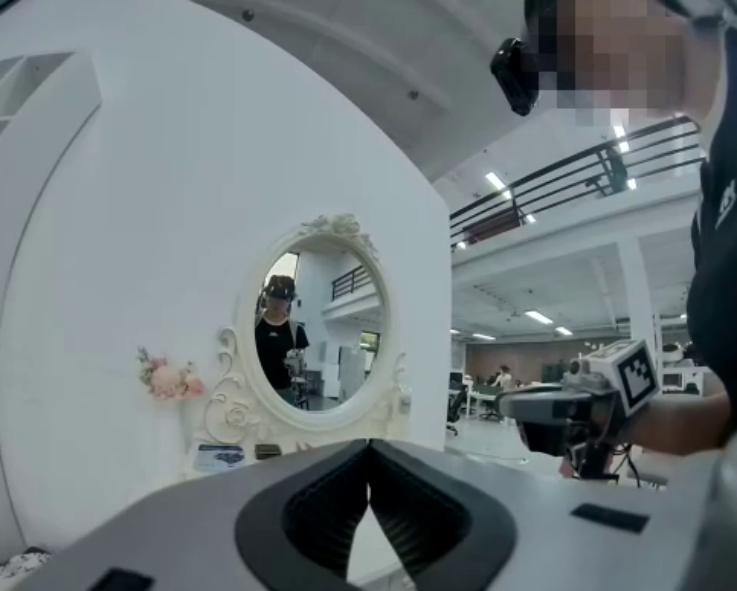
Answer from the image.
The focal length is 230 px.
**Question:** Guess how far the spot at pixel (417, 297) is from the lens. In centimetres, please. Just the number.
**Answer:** 96.8

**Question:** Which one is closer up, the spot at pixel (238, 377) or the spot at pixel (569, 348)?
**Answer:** spot at pixel (238, 377)

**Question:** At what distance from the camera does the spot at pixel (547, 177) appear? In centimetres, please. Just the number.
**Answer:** 290.6

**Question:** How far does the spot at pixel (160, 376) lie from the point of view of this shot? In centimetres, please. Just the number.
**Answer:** 37.6

